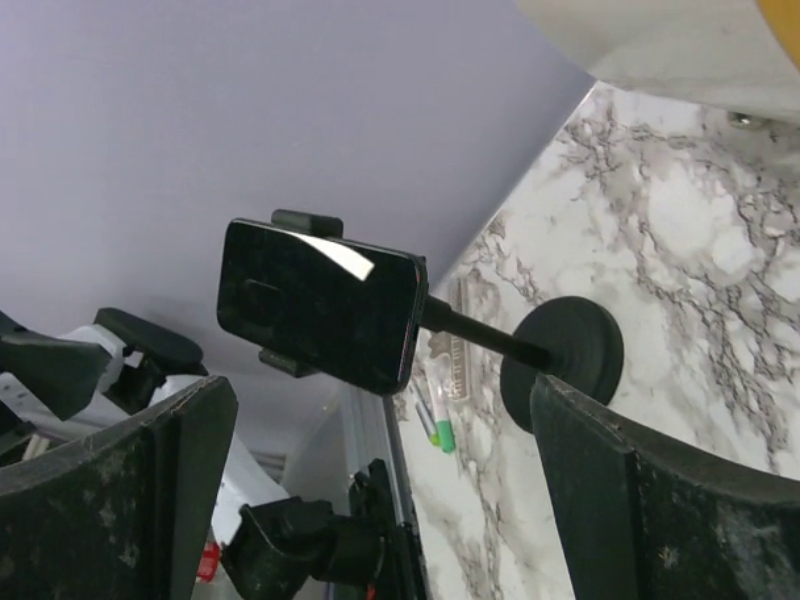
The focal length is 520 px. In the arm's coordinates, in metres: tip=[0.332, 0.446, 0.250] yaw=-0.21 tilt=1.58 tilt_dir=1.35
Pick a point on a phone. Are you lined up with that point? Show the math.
Phone: at (333, 305)
Where the gripper would land if it went straight down: (767, 537)
Gap right in the picture ≈ -0.071 m
Gap up in the picture ≈ 0.095 m
Picture right, in the arm's axes = (cos(yaw), sin(yaw)) = (cos(-0.21), sin(-0.21)) = (0.978, -0.208)
Picture up, in the arm's axes = (-sin(yaw), cos(yaw)) = (0.208, 0.978)
Move = gap right · picture right + gap up · picture up = -0.071 · (0.978, -0.208) + 0.095 · (0.208, 0.978) = (-0.050, 0.108) m
Target = tip + move = (0.332, 0.446) + (-0.050, 0.108) = (0.282, 0.554) m
Length of the move = √((-0.050)² + 0.108²) = 0.119 m
Lined up (within 0.02 m)? 0.119 ≥ 0.02, so no
